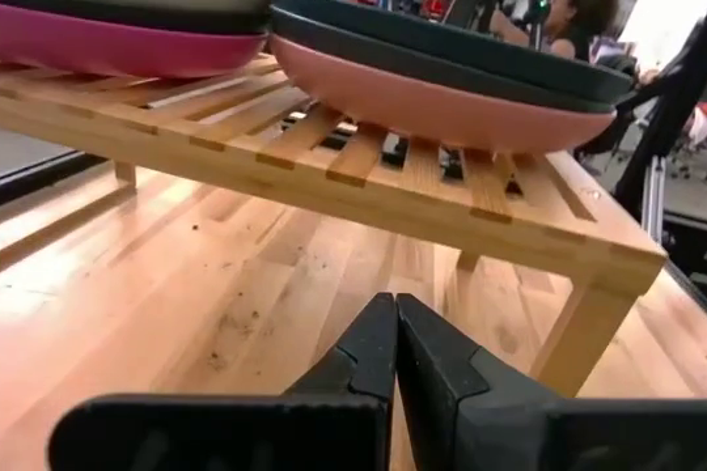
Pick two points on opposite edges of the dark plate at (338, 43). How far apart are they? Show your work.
Real size: about 14.8 cm
Opposite edges: (273, 22), (579, 112)
Size in the image = sqrt((579 - 273)^2 + (112 - 22)^2) = 319 px
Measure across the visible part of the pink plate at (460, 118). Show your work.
Real size: about 14.8 cm
Opposite edges: (287, 73), (583, 141)
Size in the image = sqrt((583 - 287)^2 + (141 - 73)^2) = 304 px
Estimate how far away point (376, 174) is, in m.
0.171
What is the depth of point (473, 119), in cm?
18.5
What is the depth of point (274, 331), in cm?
33.7
